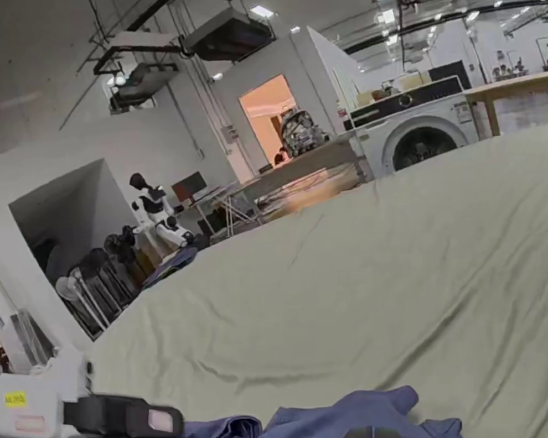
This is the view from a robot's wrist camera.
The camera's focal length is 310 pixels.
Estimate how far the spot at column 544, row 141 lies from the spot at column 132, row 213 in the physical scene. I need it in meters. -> 5.644 meters
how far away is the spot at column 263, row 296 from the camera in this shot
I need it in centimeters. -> 62.5 centimeters
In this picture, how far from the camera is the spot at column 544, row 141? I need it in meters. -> 0.657 meters
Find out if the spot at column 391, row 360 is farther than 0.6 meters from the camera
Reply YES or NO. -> NO
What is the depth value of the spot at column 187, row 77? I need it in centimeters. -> 640.5 centimeters
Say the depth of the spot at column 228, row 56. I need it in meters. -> 6.108 meters
